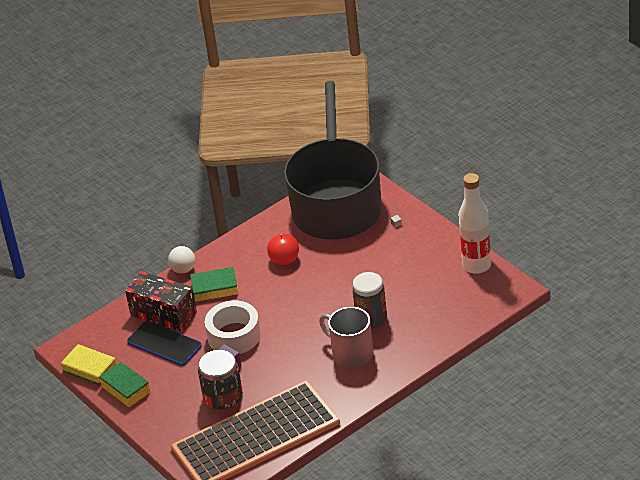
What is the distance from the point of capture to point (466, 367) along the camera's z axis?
17.513ft

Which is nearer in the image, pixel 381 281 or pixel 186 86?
pixel 381 281

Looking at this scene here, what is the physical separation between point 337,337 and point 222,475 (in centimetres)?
36.6

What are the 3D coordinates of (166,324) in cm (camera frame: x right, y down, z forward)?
(-31.2, 17.2, 426.8)

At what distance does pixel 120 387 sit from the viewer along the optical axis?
4.11m

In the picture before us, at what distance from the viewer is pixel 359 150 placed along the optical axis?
4.49 m

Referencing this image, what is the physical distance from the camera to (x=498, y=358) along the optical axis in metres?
5.35

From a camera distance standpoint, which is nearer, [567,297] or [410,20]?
[567,297]

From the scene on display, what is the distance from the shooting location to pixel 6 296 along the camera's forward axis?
5.71m

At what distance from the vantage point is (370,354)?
13.583ft

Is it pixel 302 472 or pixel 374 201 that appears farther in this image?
pixel 302 472

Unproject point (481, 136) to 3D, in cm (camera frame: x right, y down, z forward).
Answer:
(46.4, -29.7, 602.2)

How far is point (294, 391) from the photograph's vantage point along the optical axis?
4.08 meters

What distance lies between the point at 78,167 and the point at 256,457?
2296 millimetres

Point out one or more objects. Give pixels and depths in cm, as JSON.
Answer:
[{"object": "ball", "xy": [181, 259], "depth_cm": 435.2}]

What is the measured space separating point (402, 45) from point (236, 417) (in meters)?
2.55

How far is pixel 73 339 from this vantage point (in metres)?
4.27

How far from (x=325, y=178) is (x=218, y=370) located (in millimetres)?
684
